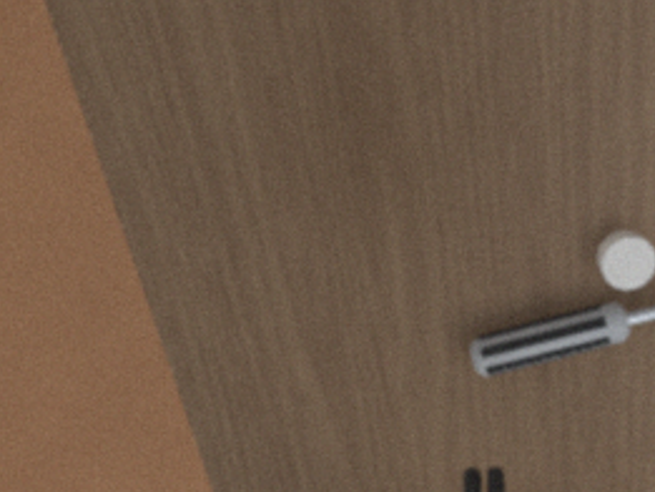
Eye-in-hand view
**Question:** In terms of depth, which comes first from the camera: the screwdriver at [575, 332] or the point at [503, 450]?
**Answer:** It's the screwdriver at [575, 332].

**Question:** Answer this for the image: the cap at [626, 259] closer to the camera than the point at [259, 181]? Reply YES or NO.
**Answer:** YES

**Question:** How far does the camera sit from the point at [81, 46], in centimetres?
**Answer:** Looks like 28.4 cm.

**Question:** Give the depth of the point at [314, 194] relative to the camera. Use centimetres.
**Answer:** About 28.0 cm from the camera.

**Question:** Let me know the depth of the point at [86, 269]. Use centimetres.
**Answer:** It's about 136.3 cm away.

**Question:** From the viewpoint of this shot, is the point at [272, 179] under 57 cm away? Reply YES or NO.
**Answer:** YES

